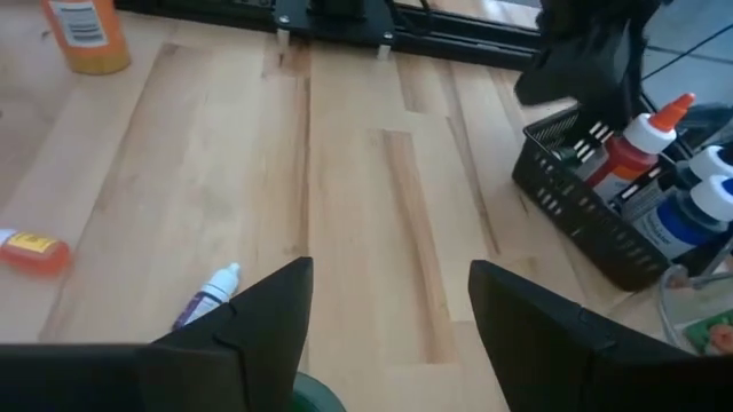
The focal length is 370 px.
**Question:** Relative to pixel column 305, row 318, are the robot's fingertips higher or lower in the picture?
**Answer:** The robot's fingertips are higher in the picture.

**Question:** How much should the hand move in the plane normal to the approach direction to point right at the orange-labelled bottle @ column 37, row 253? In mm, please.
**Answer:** Go 185 mm to the left and 36 mm down.

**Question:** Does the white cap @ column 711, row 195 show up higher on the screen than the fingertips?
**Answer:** Yes.

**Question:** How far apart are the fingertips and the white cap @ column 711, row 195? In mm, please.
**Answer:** About 235 mm from the white cap @ column 711, row 195.

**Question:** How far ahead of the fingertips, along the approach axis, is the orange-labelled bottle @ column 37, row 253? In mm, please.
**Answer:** 80 mm.

